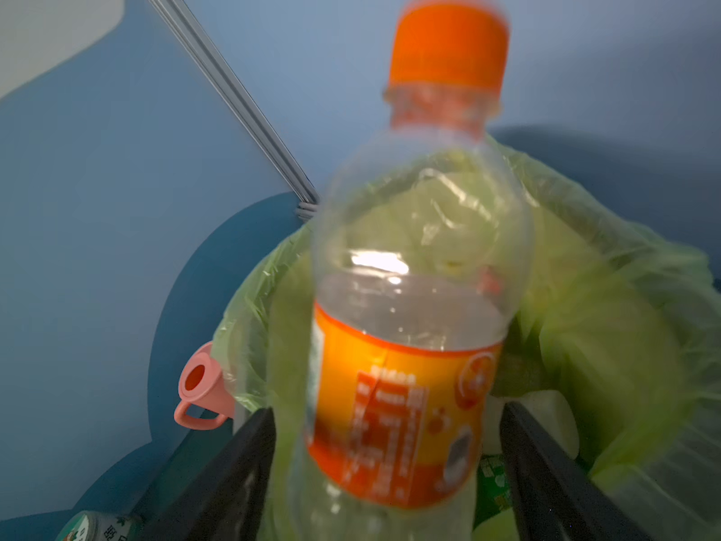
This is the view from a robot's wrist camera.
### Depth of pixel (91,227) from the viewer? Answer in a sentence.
The distance between the lens and pixel (91,227) is 479 mm.

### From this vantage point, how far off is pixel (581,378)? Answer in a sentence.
In this image, the depth of pixel (581,378) is roughly 199 mm.

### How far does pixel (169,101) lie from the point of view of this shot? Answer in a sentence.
Along the camera's viewing axis, pixel (169,101) is 499 mm out.

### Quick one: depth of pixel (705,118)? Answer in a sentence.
Pixel (705,118) sits 204 mm from the camera.

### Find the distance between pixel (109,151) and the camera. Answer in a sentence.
Pixel (109,151) is at a depth of 468 mm.

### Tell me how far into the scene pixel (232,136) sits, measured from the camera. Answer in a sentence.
The camera is separated from pixel (232,136) by 576 mm.

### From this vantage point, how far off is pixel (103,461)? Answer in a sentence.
Pixel (103,461) is at a depth of 590 mm.

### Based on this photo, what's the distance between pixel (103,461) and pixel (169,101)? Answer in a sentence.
Pixel (103,461) and pixel (169,101) are 600 mm apart.

